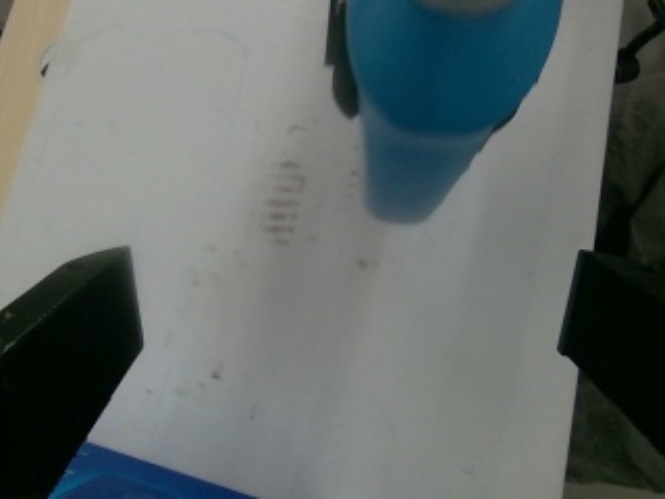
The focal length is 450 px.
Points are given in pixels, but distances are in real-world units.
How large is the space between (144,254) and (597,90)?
0.389 meters

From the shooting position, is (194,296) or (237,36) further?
(237,36)

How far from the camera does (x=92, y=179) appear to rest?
39.7cm

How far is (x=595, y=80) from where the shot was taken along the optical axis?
0.365 metres

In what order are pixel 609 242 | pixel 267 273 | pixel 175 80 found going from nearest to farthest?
pixel 267 273 < pixel 175 80 < pixel 609 242

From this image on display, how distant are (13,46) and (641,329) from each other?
580 mm

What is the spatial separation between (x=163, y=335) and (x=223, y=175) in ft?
0.469

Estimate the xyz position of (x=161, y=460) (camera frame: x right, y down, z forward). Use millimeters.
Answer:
(-133, 164, 340)

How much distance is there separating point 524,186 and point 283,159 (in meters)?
0.192

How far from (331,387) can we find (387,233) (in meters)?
0.125

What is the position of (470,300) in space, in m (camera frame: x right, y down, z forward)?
(0.102, 0.038, 0.342)

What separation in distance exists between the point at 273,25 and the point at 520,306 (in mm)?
318

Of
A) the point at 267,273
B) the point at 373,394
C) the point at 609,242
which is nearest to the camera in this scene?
the point at 373,394

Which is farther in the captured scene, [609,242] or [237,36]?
[609,242]

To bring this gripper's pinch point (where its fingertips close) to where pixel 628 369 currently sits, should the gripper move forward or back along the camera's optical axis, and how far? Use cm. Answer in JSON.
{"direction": "back", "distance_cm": 3.8}

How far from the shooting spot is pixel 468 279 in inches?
13.60

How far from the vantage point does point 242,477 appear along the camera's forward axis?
332 mm

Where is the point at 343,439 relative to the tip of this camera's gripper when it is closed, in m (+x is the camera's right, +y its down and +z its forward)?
(0.006, 0.132, 0.217)

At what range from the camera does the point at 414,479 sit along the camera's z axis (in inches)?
12.63

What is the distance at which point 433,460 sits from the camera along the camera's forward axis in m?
0.322

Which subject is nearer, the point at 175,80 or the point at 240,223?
the point at 240,223

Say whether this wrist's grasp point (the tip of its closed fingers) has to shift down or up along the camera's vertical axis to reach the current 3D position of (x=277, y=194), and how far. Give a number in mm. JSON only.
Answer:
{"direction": "up", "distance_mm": 53}

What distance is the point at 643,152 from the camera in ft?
1.471

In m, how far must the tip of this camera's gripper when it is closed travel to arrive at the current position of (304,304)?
0.244

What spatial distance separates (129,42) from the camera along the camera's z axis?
0.421m

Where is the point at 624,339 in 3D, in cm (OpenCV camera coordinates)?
(4.7, 1.5, 7.5)

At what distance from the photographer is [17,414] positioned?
0.192 ft
